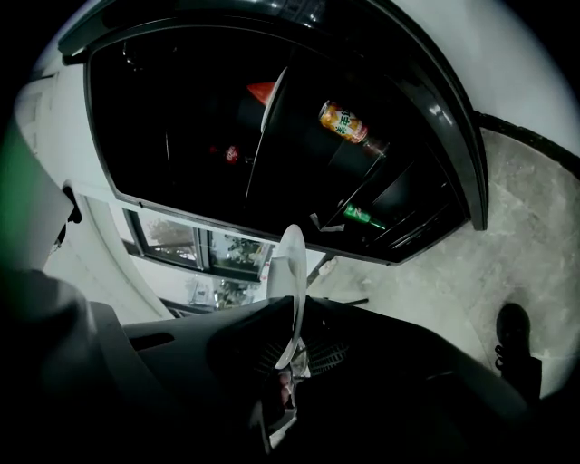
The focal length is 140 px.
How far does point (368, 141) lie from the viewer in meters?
0.270

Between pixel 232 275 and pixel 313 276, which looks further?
pixel 232 275

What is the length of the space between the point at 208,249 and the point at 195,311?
1926mm

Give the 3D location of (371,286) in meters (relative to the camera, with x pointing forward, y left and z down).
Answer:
(0.639, -0.385, 0.290)

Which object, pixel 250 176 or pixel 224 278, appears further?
pixel 224 278

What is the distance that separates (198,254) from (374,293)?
1.443m

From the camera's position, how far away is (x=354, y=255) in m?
0.399

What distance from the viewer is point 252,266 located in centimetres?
154.4

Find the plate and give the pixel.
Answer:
(292, 258)

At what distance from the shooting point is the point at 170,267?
1166 mm

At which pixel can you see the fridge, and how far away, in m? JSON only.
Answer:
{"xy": [182, 137], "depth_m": 0.278}

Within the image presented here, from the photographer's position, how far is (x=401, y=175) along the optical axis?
0.352 metres

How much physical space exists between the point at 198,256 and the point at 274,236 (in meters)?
1.246

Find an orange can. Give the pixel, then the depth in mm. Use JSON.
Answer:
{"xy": [344, 122], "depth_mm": 236}

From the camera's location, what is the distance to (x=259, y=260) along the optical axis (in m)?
1.496

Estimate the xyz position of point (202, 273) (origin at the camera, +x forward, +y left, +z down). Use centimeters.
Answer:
(128.4, 102.9, 45.5)

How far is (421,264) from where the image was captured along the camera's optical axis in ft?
1.415

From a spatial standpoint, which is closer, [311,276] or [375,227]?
[375,227]

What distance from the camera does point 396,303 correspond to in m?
0.485

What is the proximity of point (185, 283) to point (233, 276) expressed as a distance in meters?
0.816
